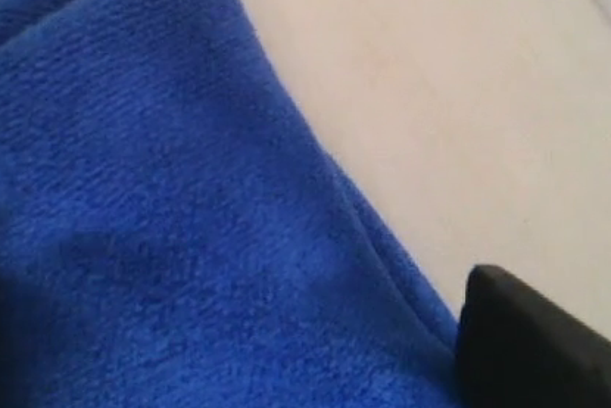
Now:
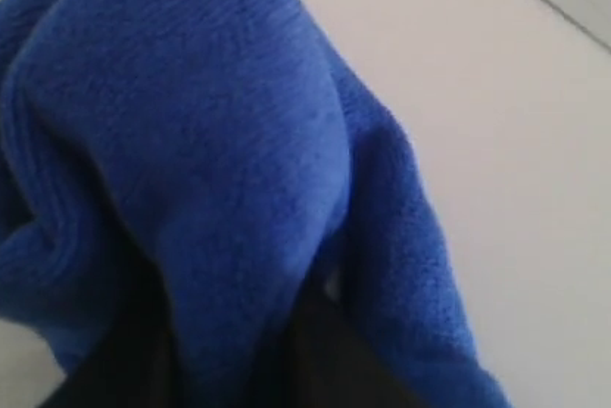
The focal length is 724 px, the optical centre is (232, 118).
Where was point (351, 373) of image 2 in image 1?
on the gripper
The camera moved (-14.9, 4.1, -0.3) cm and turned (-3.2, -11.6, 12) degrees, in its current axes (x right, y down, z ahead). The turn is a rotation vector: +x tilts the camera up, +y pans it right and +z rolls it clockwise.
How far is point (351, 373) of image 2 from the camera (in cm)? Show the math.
Same point in image 1: it moves with the camera, so can't triangulate
Depth by eye ≈ 7.5 cm
